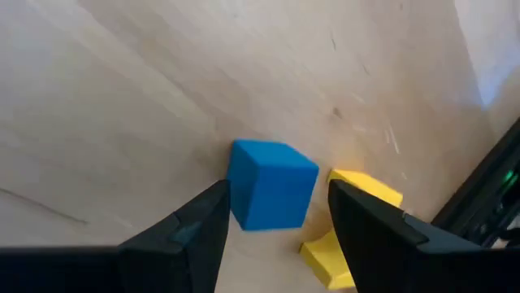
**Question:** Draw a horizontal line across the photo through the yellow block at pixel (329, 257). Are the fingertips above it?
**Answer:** yes

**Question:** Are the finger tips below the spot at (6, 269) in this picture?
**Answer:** no

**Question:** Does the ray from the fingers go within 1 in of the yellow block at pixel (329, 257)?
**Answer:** no

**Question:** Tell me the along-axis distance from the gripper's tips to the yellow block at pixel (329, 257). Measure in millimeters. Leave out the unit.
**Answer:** 28

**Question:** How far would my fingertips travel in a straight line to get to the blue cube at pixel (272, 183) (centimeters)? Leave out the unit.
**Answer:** 0.8

